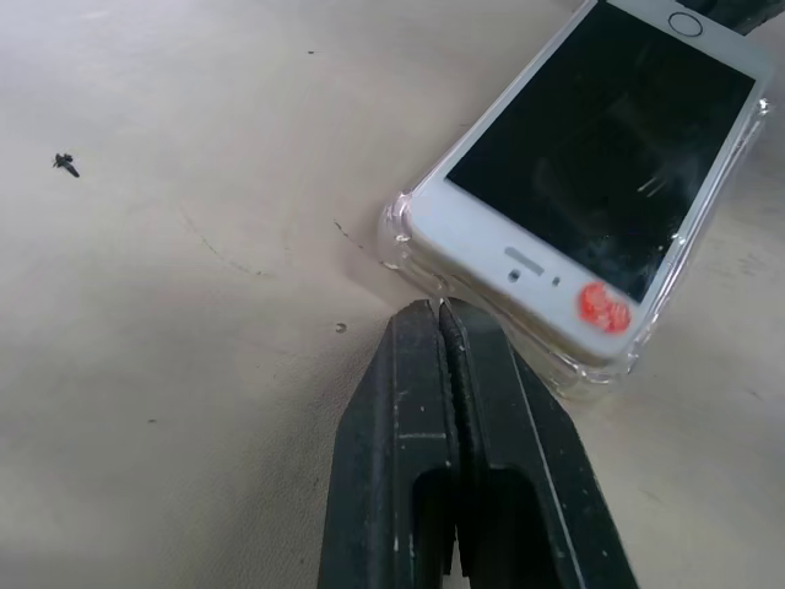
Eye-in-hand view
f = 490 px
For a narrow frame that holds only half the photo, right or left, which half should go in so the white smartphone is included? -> Right
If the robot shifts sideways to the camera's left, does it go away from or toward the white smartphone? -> Away from
